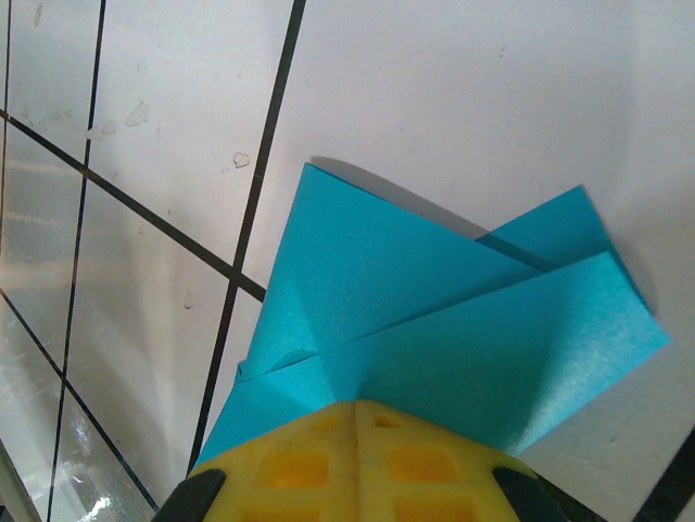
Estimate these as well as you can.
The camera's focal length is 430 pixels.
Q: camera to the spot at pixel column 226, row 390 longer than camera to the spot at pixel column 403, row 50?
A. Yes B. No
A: A.
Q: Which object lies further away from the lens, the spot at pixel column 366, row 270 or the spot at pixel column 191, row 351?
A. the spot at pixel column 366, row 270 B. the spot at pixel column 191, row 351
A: B.
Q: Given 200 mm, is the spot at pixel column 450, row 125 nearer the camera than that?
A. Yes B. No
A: A.
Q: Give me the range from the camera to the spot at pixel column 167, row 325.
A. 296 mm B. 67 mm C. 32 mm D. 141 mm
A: D.
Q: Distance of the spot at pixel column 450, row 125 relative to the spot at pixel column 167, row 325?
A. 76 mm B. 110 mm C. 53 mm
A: B.
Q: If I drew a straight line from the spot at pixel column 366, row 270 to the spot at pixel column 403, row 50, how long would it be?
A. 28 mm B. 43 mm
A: B.
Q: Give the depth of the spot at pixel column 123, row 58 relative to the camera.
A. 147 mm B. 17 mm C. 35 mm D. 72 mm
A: A.
